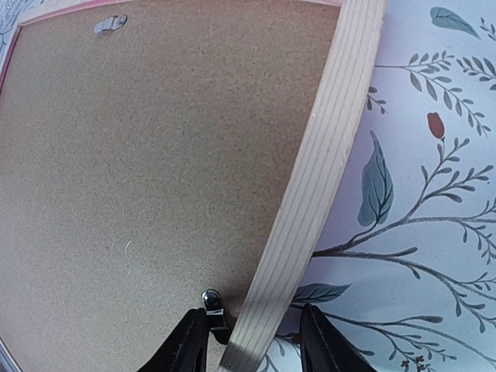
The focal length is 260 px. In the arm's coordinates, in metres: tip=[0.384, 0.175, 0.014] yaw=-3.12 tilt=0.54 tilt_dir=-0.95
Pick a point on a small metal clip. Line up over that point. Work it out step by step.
Small metal clip: at (114, 22)
Going straight down, the gripper lands at: (253, 319)
Gap right in the image ≈ -0.073 m
Gap up in the image ≈ 0.143 m
Image right, in the arm's axes = (cos(yaw), sin(yaw)) = (cos(-3.12), sin(-3.12)) = (-1.000, -0.022)
Image up, in the arm's axes = (-sin(yaw), cos(yaw)) = (0.022, -1.000)
Move = gap right · image right + gap up · image up = -0.073 · (-1.000, -0.022) + 0.143 · (0.022, -1.000) = (0.076, -0.141) m
New position = tip + move = (0.384, 0.175) + (0.076, -0.141) = (0.460, 0.034) m
Length of the move = √(0.076² + (-0.141)²) = 0.160 m
Lined up to begin with (within 0.02 m)? 0.160 ≥ 0.02, so no
